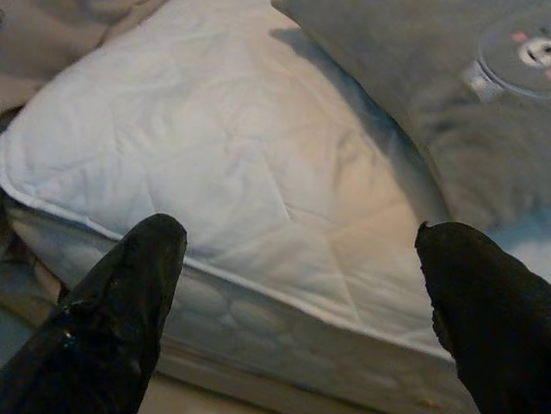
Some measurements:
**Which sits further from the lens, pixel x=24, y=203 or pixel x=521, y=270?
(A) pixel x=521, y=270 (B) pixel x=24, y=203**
(B)

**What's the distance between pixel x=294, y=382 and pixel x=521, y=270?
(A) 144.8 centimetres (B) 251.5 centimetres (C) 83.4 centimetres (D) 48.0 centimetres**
(D)

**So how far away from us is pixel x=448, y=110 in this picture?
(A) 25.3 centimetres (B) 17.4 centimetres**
(A)

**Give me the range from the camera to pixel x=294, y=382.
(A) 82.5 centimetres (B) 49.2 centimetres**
(B)

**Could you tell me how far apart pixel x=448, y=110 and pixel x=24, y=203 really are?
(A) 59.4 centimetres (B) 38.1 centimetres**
(B)

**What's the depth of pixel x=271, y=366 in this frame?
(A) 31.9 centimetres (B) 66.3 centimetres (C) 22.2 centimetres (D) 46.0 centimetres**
(D)

